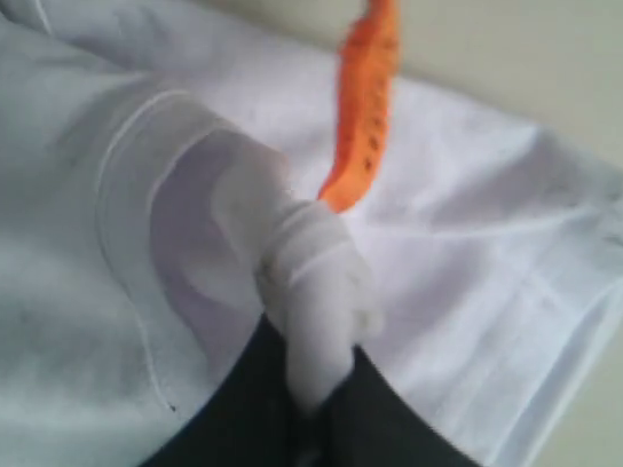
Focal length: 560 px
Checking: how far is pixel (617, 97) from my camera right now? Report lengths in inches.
6.6 inches
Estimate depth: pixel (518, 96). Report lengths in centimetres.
17.6 centimetres
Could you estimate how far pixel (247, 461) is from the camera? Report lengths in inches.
2.7 inches
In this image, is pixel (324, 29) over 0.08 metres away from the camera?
yes
